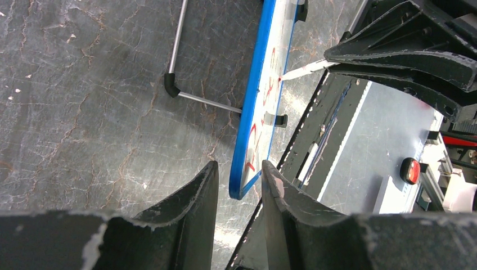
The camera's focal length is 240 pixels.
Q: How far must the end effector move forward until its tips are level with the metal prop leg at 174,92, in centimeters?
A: Close to 12.1cm.
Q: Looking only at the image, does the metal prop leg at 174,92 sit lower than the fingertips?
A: No.
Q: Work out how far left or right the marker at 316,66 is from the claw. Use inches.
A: Roughly 3.0in right for the marker at 316,66.
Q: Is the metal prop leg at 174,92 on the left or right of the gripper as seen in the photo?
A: Hmm, left.
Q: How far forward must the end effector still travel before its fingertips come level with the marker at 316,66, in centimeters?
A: Something like 12.6cm.
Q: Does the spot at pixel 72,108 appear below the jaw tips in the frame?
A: No.
